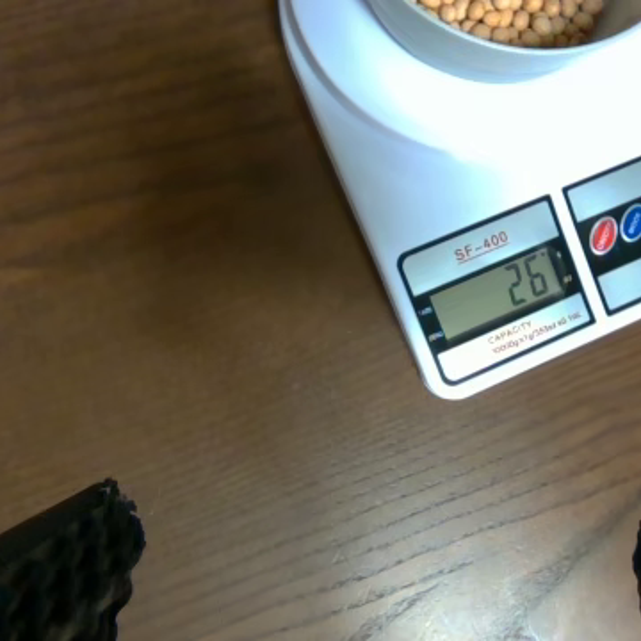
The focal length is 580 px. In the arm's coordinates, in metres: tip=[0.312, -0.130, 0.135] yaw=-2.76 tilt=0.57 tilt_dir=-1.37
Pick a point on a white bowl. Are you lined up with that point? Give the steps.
White bowl: at (485, 61)
Where the gripper would land: (348, 439)
Offset right in the image ≈ 0.036 m
Offset up in the image ≈ 0.121 m
Image right, in the arm's axes = (cos(yaw), sin(yaw)) = (cos(-2.76), sin(-2.76)) = (-0.928, -0.372)
Image up, in the arm's axes = (-sin(yaw), cos(yaw)) = (0.372, -0.928)
Move = offset right · image right + offset up · image up = 0.036 · (-0.928, -0.372) + 0.121 · (0.372, -0.928) = (0.012, -0.126) m
Target = tip + move = (0.312, -0.130) + (0.012, -0.126) = (0.324, -0.256) m
Distance to move = √(0.012² + (-0.126)²) = 0.127 m
Lined up (within 0.02 m)? 0.127 ≥ 0.02, so no
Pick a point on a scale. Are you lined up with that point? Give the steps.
Scale: at (540, 187)
Where the gripper would land: (348, 439)
Offset right in the image ≈ 0.072 m
Offset up in the image ≈ 0.101 m
Image right, in the arm's axes = (cos(yaw), sin(yaw)) = (cos(-2.76), sin(-2.76)) = (-0.928, -0.372)
Image up, in the arm's axes = (-sin(yaw), cos(yaw)) = (0.372, -0.928)
Move = offset right · image right + offset up · image up = 0.072 · (-0.928, -0.372) + 0.101 · (0.372, -0.928) = (-0.029, -0.121) m
Target = tip + move = (0.312, -0.130) + (-0.029, -0.121) = (0.283, -0.251) m
Distance to move = √((-0.029)² + (-0.121)²) = 0.124 m
Lined up (within 0.02 m)? 0.124 ≥ 0.02, so no
